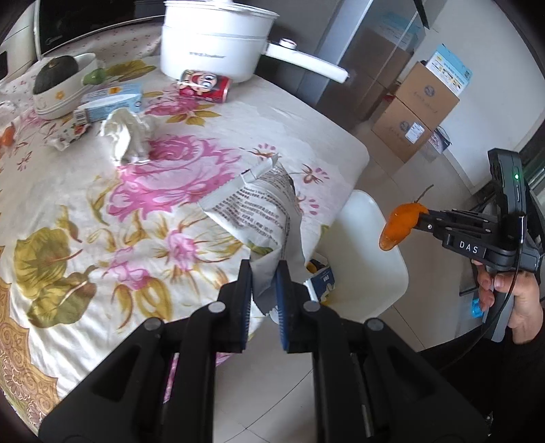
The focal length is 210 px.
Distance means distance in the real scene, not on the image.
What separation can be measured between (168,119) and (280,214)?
256mm

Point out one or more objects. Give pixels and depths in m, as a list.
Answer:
- printed wrapper (259, 218): 0.123 m

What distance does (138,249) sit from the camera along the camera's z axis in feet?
0.58

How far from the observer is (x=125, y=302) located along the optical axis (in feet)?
0.49

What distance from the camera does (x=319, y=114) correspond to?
15.93 inches

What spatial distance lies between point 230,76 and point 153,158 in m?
0.23

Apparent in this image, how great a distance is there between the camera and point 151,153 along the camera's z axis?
0.23 m

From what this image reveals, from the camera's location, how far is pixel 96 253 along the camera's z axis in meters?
0.16

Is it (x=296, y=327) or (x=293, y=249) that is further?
(x=293, y=249)

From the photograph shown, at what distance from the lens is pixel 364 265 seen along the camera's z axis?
41.7cm

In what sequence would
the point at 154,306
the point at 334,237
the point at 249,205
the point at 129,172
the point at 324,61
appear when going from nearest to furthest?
the point at 249,205 < the point at 154,306 < the point at 129,172 < the point at 324,61 < the point at 334,237

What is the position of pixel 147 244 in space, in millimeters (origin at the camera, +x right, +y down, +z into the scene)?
(-114, 29, 183)

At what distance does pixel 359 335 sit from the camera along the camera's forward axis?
0.207ft

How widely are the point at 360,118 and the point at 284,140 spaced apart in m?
0.94

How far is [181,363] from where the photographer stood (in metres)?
0.05

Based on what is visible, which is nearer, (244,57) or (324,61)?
(244,57)

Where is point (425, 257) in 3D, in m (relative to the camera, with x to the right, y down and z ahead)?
(0.761, 0.199, 0.752)

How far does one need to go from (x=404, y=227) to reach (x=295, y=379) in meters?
0.46
